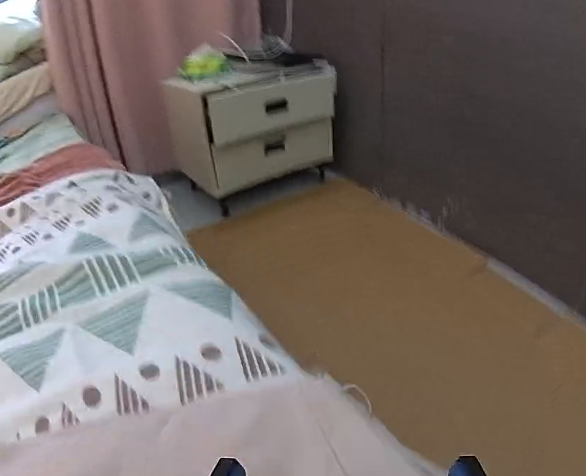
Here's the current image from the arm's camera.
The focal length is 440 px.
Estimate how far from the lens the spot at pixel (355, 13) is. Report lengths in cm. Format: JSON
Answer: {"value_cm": 121.7}
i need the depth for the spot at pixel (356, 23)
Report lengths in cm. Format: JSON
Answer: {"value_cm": 122.7}
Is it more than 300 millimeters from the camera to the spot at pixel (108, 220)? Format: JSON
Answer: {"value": true}
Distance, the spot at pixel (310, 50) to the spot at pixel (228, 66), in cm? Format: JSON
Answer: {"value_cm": 29.5}
